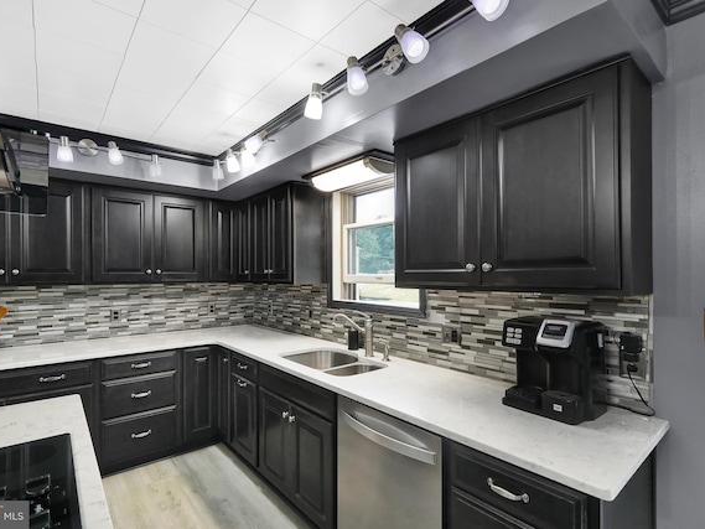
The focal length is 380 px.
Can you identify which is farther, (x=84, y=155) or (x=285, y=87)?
(x=84, y=155)

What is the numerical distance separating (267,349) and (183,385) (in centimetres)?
85

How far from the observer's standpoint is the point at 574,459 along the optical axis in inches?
45.9

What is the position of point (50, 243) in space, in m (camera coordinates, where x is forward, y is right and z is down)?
(2.76, -2.25, -0.16)

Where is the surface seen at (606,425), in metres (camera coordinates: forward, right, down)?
(1.40, 0.91, 0.58)

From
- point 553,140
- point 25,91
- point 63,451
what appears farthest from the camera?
point 25,91

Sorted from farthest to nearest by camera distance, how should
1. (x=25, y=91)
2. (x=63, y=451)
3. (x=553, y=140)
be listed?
(x=25, y=91)
(x=553, y=140)
(x=63, y=451)

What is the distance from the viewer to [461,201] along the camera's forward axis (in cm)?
172

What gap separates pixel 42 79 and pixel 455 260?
89.2 inches

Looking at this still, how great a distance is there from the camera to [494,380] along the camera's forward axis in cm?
195

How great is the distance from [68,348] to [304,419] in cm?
197

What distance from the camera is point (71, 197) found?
112 inches

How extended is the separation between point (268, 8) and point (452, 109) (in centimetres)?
84

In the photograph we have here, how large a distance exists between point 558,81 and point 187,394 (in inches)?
123

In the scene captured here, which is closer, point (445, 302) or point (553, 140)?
point (553, 140)

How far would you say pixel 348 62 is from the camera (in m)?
1.60

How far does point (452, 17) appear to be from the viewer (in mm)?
1404

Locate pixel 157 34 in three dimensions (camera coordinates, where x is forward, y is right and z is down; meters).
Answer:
(1.59, -0.82, -0.97)

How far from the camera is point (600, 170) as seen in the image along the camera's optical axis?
131 cm

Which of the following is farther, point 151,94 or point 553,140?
point 151,94

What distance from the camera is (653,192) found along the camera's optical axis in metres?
1.45

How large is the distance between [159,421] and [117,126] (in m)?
2.18

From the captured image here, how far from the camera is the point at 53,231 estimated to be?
109 inches
